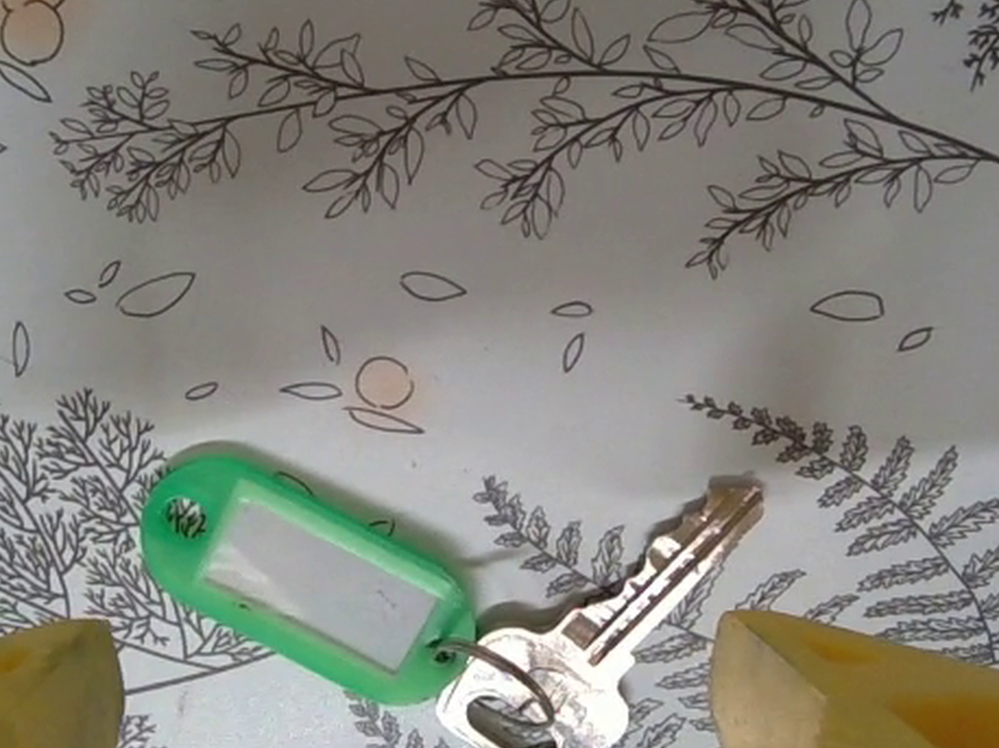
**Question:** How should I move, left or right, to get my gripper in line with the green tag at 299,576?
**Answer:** left

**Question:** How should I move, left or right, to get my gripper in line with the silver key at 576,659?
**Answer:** right

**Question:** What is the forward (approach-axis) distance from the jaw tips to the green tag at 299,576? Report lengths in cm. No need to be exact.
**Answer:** 2

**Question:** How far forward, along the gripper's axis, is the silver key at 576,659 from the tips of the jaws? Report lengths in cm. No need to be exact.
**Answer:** 2

